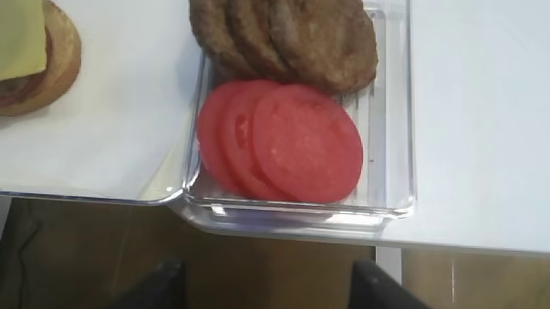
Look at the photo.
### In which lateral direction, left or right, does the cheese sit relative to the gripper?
Left.

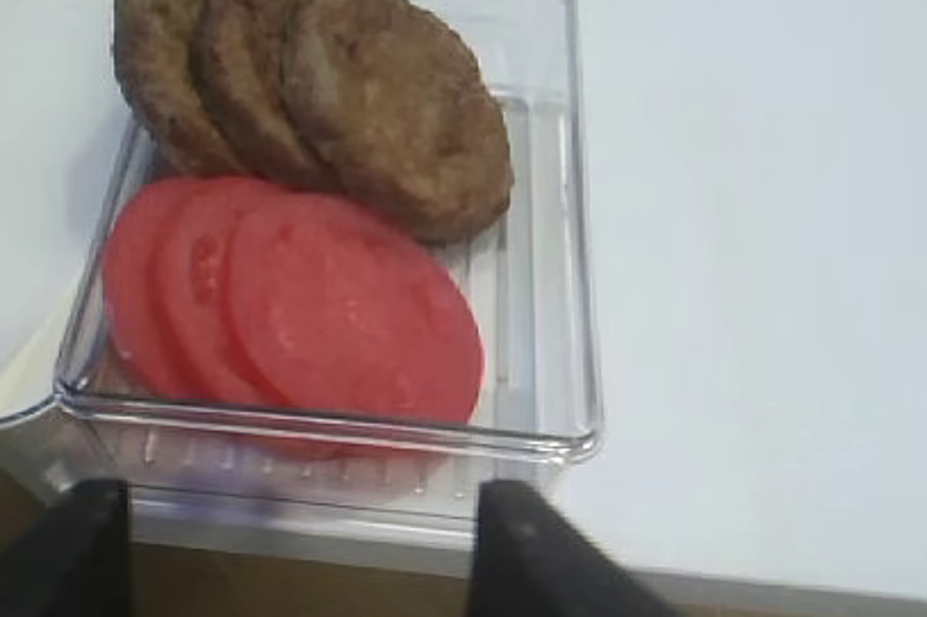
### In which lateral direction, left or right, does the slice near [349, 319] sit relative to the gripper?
Right.

